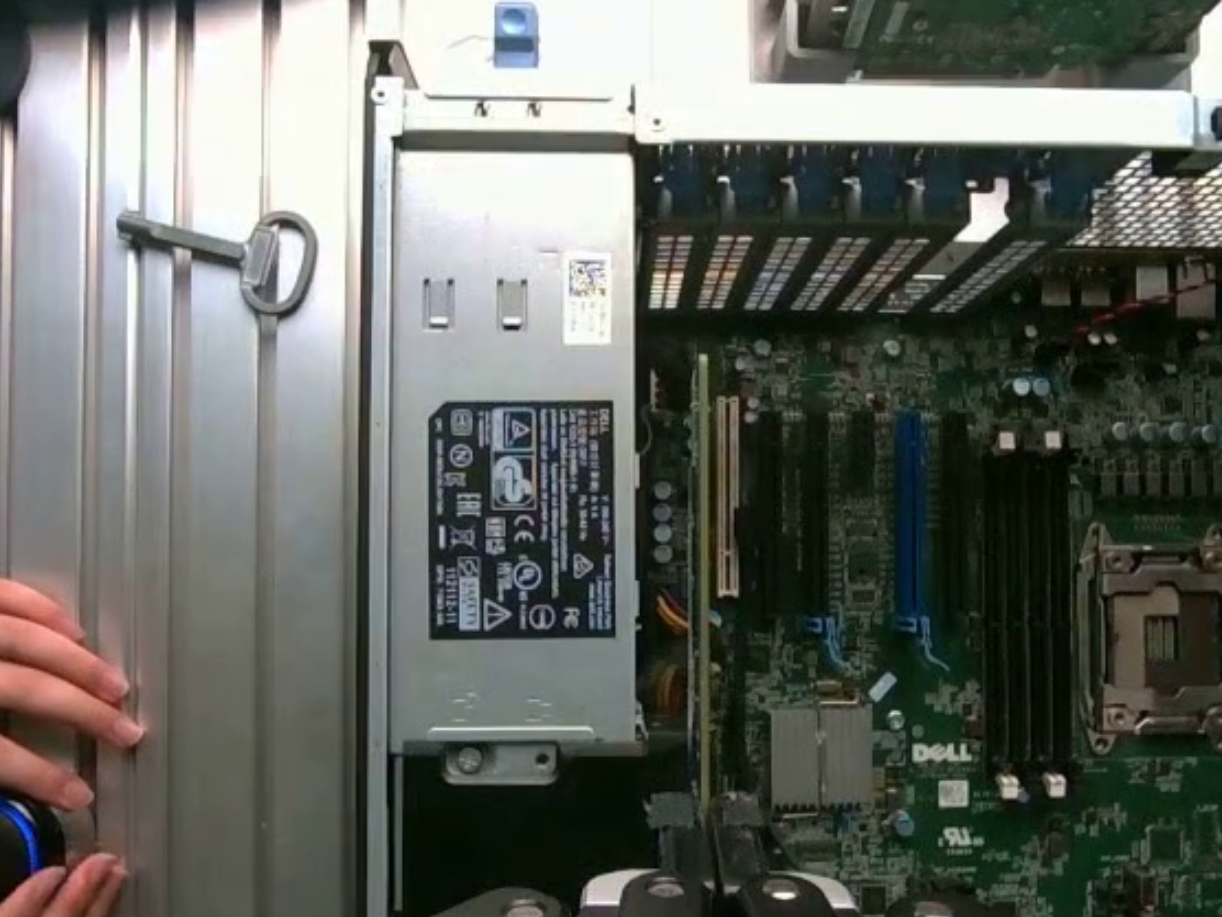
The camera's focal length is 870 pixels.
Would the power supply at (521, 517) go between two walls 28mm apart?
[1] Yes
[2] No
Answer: [2] No
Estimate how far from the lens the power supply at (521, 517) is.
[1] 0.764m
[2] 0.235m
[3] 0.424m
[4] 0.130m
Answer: [2] 0.235m
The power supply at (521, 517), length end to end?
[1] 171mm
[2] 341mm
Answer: [1] 171mm
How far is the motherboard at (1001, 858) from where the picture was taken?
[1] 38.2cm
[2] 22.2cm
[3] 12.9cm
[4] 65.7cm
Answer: [1] 38.2cm
